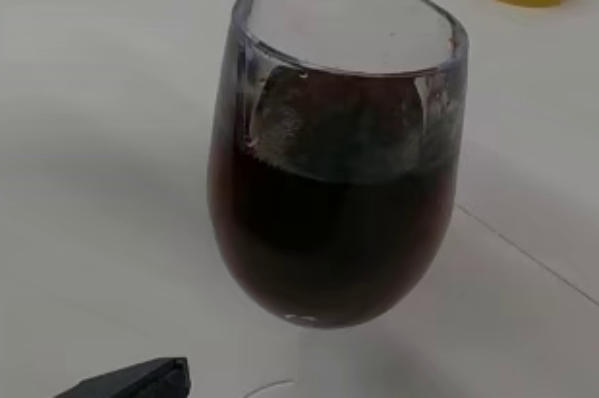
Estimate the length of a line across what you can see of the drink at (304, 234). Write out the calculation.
Actual size ≈ 6.4 cm
Edge pixels: (214, 226), (437, 248)
Size in pixels = √((437 - 214)² + (248 - 226)²) = 224 px
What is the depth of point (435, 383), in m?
0.319
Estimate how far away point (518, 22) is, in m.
0.625
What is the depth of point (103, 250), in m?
0.351
